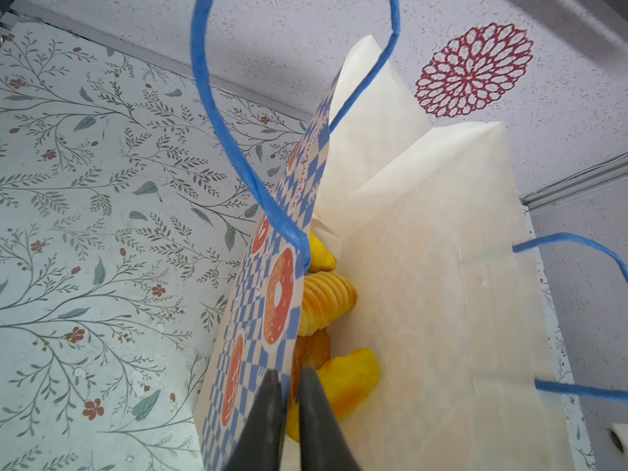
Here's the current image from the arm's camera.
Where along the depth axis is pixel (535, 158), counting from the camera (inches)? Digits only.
26
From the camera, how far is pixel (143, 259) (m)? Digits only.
0.32
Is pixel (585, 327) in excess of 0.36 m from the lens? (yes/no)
yes
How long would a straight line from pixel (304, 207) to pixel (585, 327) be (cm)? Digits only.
85
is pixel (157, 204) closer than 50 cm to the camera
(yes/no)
yes
